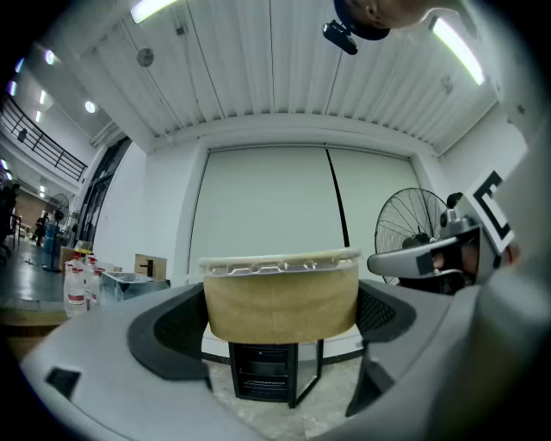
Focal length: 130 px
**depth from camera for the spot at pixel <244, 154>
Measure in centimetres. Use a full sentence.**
From where the picture was taken, the spot at pixel <244, 154> is about 167.1 centimetres away.

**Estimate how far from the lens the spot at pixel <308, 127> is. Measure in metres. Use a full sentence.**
The spot at pixel <308, 127> has a depth from the camera of 1.534 metres.

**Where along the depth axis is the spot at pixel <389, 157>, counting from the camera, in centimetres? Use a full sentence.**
The camera is separated from the spot at pixel <389, 157> by 163.4 centimetres.

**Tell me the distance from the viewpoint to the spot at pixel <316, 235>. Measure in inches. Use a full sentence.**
From the viewpoint of this photo, the spot at pixel <316, 235> is 51.5 inches away.

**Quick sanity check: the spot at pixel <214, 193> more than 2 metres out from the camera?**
nope

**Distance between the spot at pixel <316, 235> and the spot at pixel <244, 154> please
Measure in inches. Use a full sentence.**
The spot at pixel <244, 154> lies at a distance from the spot at pixel <316, 235> of about 55.8 inches.

